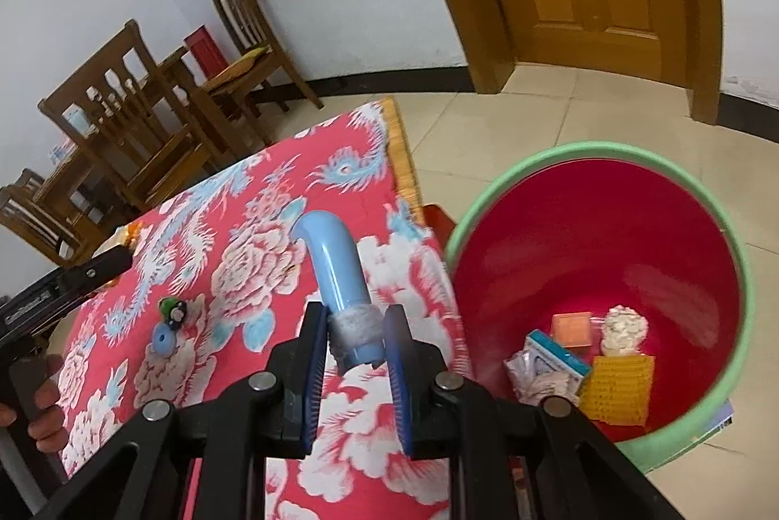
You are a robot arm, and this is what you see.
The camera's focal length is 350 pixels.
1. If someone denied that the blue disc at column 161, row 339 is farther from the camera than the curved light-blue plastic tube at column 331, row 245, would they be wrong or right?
wrong
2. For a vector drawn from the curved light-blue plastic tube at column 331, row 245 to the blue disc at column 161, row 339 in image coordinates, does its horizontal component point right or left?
left
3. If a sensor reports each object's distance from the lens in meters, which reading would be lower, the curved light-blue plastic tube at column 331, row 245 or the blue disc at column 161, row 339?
the curved light-blue plastic tube
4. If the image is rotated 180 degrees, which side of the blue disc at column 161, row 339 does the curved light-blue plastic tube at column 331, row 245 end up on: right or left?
left
